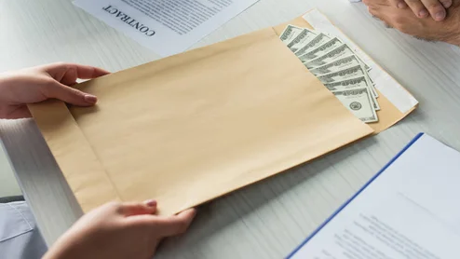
**Check: the brown paper envelope located at (197, 126) nearer than 1100 mm to camera? Answer yes or no.**
Yes.

**Range to pixel (243, 88) in millimeters?**
879 mm.

**Measure how far the brown paper envelope located at (197, 126) and pixel (196, 4) are from each other. (Unit: millimeters)**
210 mm.

**I'd like the distance from the camera to pixel (224, 184). (Unit: millimeters)**
794 mm.

